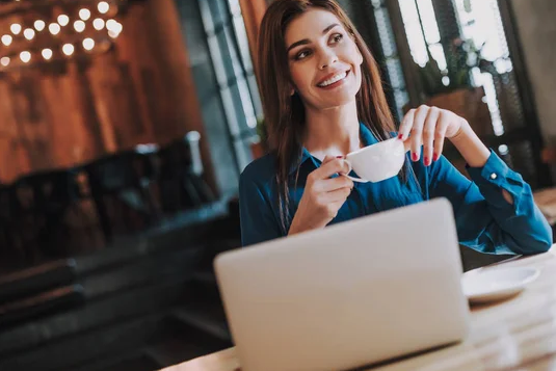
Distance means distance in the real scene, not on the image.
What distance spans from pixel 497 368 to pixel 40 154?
9.43m

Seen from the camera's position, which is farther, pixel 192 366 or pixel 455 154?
pixel 455 154

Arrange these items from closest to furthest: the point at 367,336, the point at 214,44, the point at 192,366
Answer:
1. the point at 367,336
2. the point at 192,366
3. the point at 214,44

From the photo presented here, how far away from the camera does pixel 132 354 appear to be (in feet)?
17.7

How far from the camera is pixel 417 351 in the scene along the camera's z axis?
2.85ft

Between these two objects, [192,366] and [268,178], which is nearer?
[192,366]

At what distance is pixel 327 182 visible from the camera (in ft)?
3.88

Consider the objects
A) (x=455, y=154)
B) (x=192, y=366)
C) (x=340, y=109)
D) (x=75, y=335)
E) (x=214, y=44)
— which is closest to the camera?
(x=192, y=366)

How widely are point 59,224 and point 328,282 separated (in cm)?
747

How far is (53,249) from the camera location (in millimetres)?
7748

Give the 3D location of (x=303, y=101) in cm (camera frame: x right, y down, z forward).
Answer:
(6, -18, 155)

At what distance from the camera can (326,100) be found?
1441 mm

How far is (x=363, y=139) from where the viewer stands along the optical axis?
156 cm

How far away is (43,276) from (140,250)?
0.84 meters

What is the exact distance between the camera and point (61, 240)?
25.7ft

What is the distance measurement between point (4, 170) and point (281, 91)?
8699 mm

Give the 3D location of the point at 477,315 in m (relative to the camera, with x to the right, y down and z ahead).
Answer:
(0.28, 0.18, 1.00)

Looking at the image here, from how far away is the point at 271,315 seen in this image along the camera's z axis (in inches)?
32.3

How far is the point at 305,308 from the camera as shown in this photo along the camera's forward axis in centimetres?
82

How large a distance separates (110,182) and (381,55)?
3.65 meters

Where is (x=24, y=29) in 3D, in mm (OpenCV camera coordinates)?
(-2587, -1591, 7256)

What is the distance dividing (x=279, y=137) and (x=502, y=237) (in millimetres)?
516

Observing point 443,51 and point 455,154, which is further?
point 443,51
